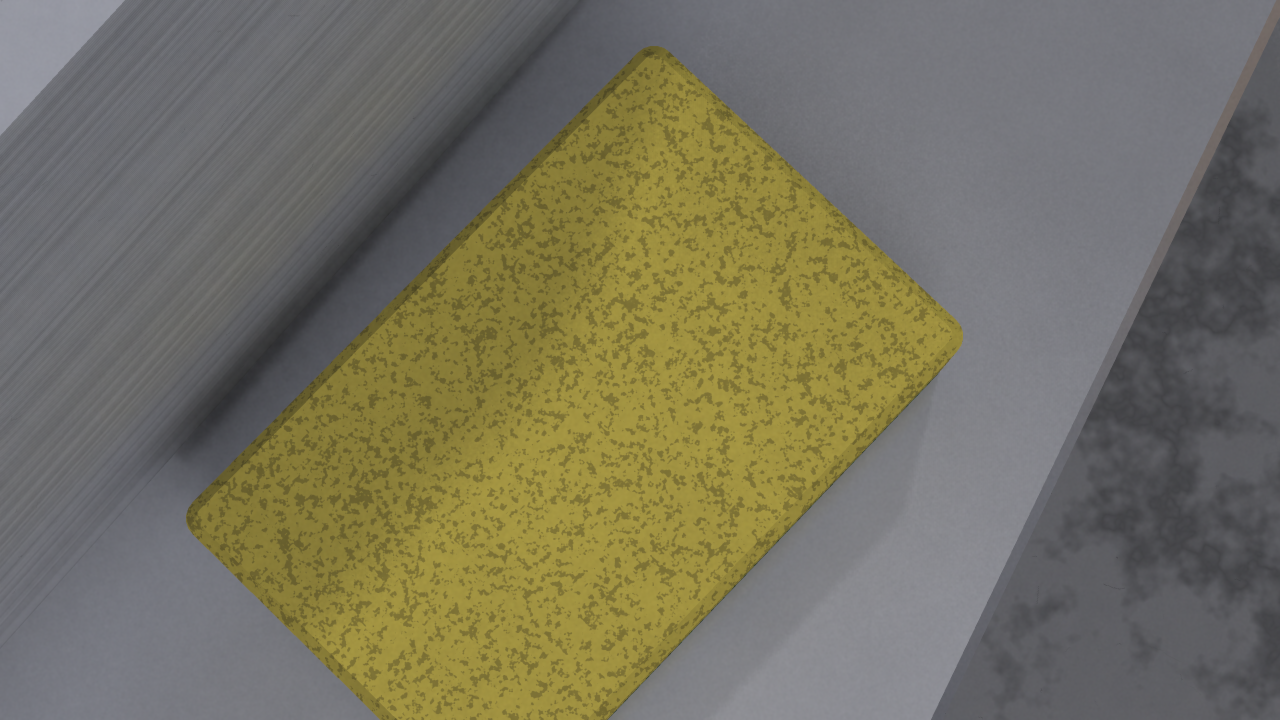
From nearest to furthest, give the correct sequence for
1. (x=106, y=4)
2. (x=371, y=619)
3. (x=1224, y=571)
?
(x=106, y=4), (x=371, y=619), (x=1224, y=571)

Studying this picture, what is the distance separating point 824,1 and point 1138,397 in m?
0.678

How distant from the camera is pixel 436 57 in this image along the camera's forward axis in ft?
1.257

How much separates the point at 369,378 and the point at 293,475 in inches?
0.77

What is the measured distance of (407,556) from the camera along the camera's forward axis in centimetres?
39.1

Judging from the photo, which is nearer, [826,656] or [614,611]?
[614,611]

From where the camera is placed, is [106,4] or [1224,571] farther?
[1224,571]

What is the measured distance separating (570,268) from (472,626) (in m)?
0.059

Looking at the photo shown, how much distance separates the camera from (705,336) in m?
0.396

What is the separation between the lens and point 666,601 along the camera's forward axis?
0.390 meters

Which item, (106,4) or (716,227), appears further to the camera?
(716,227)

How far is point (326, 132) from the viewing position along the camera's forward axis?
362 millimetres

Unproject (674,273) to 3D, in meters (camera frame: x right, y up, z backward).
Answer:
(0.006, 0.014, -0.397)

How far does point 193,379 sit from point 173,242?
66 mm

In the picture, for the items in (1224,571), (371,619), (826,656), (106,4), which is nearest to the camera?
(106,4)

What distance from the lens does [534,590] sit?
15.36 inches

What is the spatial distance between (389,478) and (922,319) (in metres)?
0.088

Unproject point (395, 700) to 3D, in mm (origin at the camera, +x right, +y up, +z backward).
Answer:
(-38, -53, -388)

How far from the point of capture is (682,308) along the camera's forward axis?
0.396 meters

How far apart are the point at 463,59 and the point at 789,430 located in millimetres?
79

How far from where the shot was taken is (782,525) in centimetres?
39.3

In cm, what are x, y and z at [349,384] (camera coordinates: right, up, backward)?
(-4.6, -0.4, -39.5)

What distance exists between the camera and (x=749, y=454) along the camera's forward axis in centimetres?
39.3
